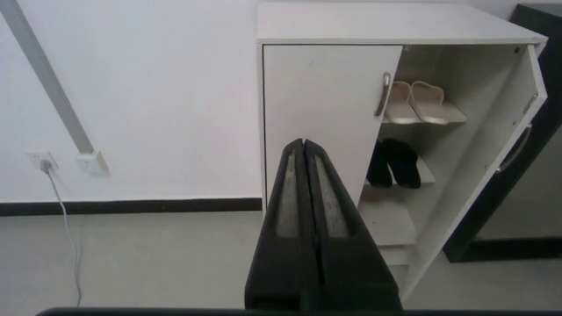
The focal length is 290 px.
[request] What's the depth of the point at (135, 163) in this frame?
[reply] 0.883 meters
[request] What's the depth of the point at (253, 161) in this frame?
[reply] 0.899 meters
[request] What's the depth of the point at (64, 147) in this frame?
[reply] 0.832 meters
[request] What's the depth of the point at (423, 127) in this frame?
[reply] 0.784 meters
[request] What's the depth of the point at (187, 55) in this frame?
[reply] 0.677 meters
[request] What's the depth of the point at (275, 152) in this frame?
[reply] 0.544 meters
